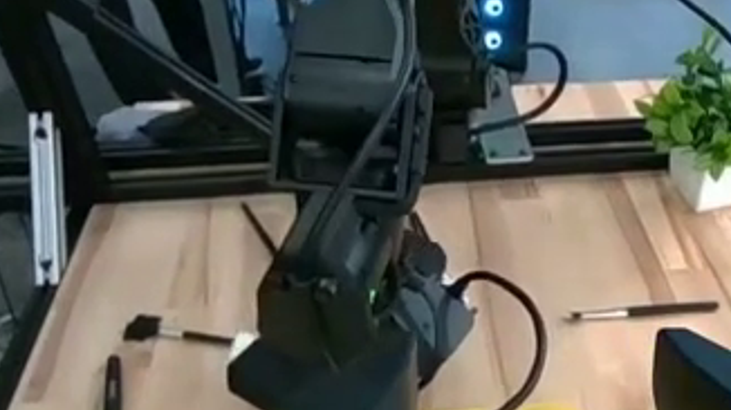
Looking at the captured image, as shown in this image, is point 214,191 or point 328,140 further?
point 214,191

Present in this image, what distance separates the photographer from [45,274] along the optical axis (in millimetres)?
692

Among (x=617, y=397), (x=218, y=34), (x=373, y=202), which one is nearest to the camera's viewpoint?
(x=373, y=202)

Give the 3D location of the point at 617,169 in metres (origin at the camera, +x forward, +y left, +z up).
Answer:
(0.750, -0.269, 0.039)

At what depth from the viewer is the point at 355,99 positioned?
0.379 m

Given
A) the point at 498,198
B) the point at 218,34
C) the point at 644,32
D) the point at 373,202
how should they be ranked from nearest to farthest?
the point at 373,202
the point at 498,198
the point at 218,34
the point at 644,32

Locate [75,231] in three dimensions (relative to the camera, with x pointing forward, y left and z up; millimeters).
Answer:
(747, 272, -27)

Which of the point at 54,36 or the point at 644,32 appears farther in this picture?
the point at 644,32

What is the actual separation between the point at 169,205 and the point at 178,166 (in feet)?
0.153

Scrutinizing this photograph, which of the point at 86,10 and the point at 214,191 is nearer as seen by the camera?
the point at 86,10

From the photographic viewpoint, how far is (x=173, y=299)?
26.08 inches

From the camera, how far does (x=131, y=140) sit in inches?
32.28

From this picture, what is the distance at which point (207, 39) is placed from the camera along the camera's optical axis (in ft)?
6.241

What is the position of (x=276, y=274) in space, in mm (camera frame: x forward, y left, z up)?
(360, 41, -34)

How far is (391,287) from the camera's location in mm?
455

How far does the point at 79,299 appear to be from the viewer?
2.208ft

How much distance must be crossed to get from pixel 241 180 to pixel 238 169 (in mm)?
17

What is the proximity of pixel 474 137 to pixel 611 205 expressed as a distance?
0.160 meters

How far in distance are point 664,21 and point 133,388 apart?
9.321 ft

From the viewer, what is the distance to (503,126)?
2.526 feet

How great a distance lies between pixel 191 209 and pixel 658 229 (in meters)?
0.459

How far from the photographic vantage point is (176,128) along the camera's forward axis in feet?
2.722

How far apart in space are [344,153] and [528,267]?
0.314m
